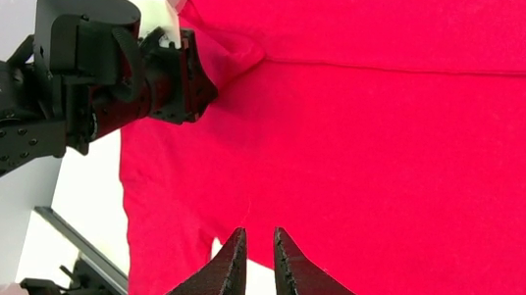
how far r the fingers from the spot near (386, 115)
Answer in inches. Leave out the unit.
10.9
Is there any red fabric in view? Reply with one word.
Yes
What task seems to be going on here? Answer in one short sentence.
Robot grippers seem to be handling or spreading out a piece of cloth.
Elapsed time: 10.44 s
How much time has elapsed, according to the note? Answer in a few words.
10.44 seconds
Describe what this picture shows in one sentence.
A large red cloth lies over a white surface, with a black robotic gripper at the upper left and dark gripper fingers at the bottom edge.
